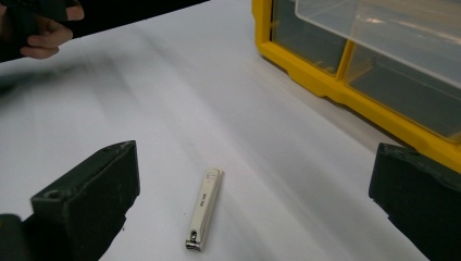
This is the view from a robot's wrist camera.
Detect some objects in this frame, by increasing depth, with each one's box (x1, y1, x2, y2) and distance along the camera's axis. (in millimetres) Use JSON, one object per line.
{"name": "silver nail clipper", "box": [185, 169, 224, 251], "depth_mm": 175}
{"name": "yellow organizer box", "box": [252, 0, 461, 173], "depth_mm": 204}

